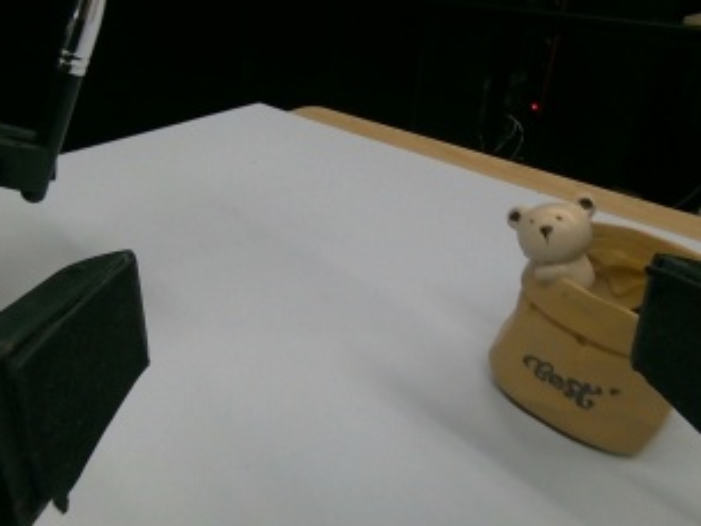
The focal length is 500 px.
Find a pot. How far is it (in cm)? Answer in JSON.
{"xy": [582, 354], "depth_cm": 20.0}
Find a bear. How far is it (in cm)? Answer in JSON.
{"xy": [552, 241], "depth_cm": 19.3}
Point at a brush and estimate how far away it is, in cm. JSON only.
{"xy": [74, 61], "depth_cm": 23.0}
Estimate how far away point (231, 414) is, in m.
0.239
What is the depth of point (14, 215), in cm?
40.2
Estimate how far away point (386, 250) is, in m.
0.365
